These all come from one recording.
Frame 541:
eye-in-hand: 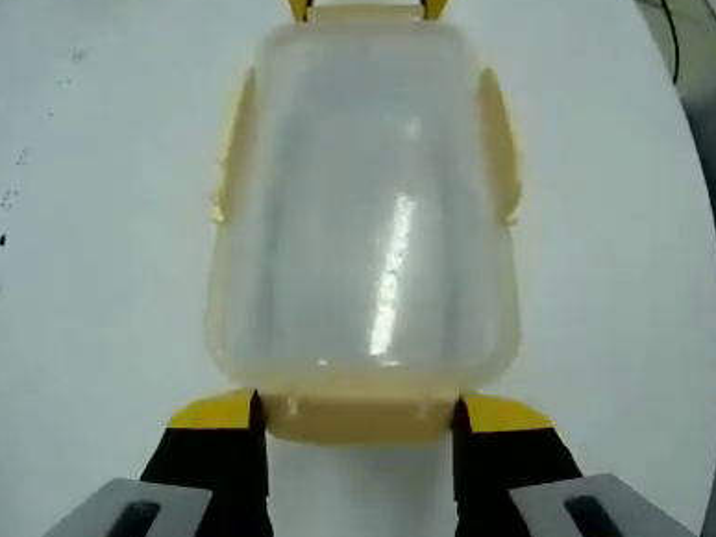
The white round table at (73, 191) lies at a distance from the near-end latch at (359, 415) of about 28.3 centimetres.
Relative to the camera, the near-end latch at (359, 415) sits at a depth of 11.5 centimetres.
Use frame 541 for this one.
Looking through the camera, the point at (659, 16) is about 127.6 centimetres away.
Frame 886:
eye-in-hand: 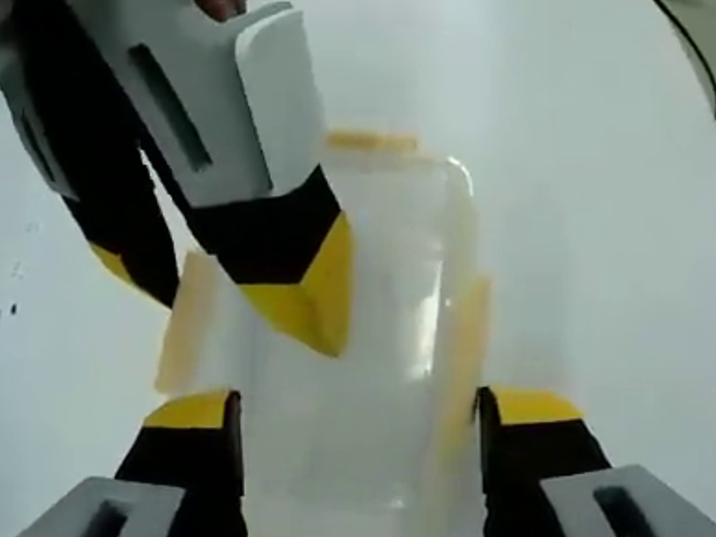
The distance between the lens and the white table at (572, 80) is 22.9 centimetres.
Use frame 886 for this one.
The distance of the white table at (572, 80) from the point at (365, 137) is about 15.9 centimetres.
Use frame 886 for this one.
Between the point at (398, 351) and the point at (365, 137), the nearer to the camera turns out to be the point at (398, 351).
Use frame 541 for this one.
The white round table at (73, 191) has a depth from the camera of 25.0 centimetres.
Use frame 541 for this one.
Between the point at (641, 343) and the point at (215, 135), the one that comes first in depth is the point at (641, 343).
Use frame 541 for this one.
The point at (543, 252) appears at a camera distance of 22.1 centimetres.
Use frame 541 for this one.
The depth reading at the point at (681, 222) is 21.8 centimetres.
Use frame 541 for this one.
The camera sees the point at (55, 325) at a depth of 22.2 centimetres.
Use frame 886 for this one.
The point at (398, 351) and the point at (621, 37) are 30.6 centimetres apart.
